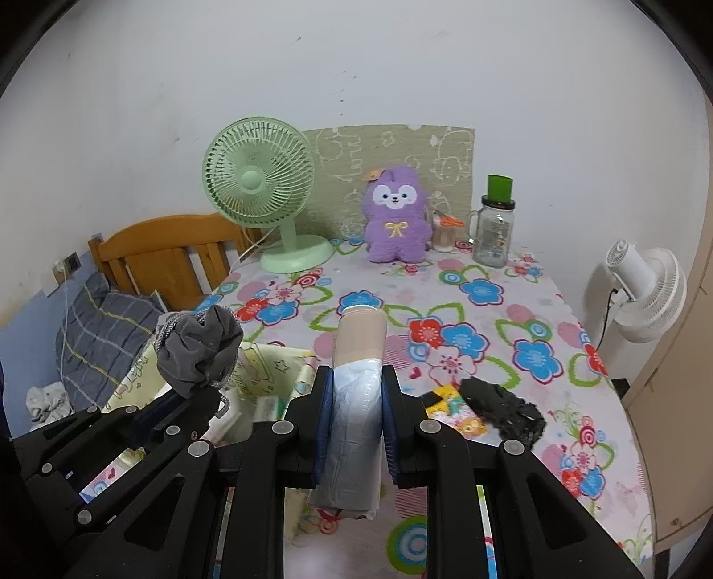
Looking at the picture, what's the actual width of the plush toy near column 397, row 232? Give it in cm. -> 12.3 cm, roughly.
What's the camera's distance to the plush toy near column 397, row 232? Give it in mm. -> It's roughly 528 mm from the lens.
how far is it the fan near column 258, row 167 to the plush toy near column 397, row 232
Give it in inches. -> Roughly 11.4 in.
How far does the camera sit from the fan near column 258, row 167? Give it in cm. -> Somewhere near 39.9 cm.
